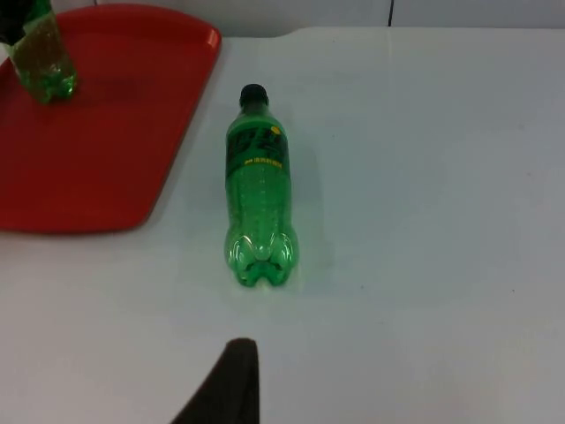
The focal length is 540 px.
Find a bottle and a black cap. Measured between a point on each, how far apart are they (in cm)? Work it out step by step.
Bottle: at (261, 245), depth ≈ 43.8 cm
Black cap: at (253, 92), depth ≈ 57.3 cm
Offset across the image ≈ 15.9 cm
Depth offset = 57.3 − 43.8 = 13.5 cm
Distance = √(offset across the image² + depth offset²) = √(15.9² + 13.5²) = 20.9 cm
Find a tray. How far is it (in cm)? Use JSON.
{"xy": [86, 159], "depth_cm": 56.7}
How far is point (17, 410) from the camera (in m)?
0.397
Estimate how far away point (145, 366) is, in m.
0.418
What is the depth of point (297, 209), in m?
0.519
